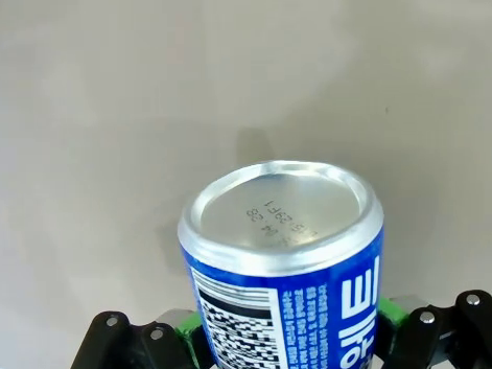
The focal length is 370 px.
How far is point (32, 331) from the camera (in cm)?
23.3
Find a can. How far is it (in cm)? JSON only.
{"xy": [281, 236], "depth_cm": 8.5}
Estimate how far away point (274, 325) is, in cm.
8.5
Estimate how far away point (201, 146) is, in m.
0.147
